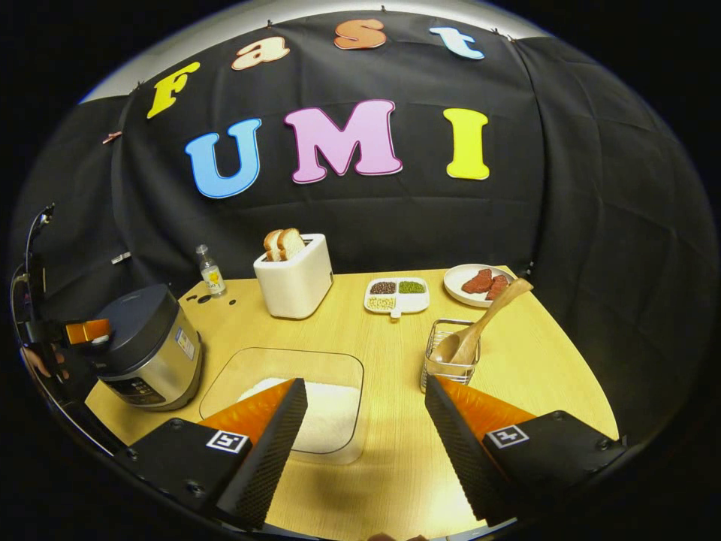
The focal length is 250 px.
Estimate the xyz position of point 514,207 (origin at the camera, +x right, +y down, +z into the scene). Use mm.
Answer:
(583, -274, 751)

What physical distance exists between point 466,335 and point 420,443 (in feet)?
0.599

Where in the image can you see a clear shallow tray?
(282, 361)

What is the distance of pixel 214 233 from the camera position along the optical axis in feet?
2.577

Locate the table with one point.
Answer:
(391, 466)

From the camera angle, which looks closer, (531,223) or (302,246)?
(302,246)

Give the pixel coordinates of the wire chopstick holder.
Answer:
(446,369)

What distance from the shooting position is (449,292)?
56.4 cm

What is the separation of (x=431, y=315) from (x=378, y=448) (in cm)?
34.7

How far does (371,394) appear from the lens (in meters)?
0.337

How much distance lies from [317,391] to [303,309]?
25.2 cm

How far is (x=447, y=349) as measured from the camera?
0.323m

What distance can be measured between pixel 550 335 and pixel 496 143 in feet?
2.397

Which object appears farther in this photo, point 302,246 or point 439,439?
point 302,246

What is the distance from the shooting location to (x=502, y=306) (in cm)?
26.6

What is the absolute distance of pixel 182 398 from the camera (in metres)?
0.267

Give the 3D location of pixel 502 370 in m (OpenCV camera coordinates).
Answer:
(0.242, 0.191, 0.327)

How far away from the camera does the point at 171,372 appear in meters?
0.262

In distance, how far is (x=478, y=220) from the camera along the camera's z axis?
30.61 inches

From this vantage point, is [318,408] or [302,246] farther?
[302,246]
